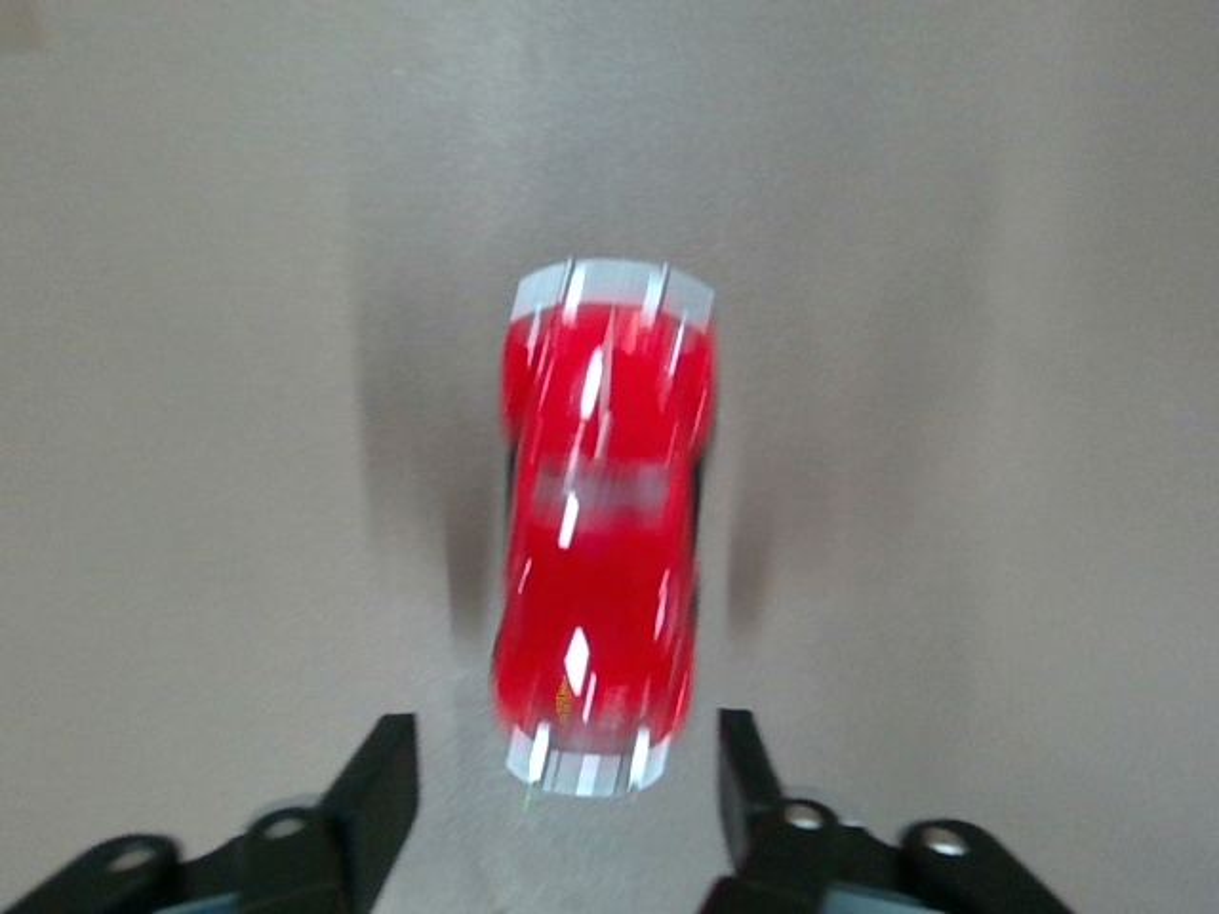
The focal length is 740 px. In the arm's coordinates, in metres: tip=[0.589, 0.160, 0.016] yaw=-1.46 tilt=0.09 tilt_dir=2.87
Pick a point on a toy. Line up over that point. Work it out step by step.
Toy: at (604, 524)
Going straight down, the gripper lands at: (569, 744)
Error right in the picture ≈ 0.010 m
Error up in the picture ≈ 0.055 m
Picture right, in the arm's axes = (cos(yaw), sin(yaw)) = (cos(-1.46), sin(-1.46)) = (0.111, -0.994)
Picture up, in the arm's axes = (-sin(yaw), cos(yaw)) = (0.994, 0.111)
Move = error right * picture right + error up * picture up = 0.010 * (0.111, -0.994) + 0.055 * (0.994, 0.111) = (0.056, -0.004) m
Goal = tip + move = (0.589, 0.160) + (0.056, -0.004) = (0.645, 0.156) m
Length of the move = sqrt(0.056^2 + (-0.004)^2) = 0.056 m
Lined up to begin with (within 0.02 m)? 0.056 >= 0.02, so no
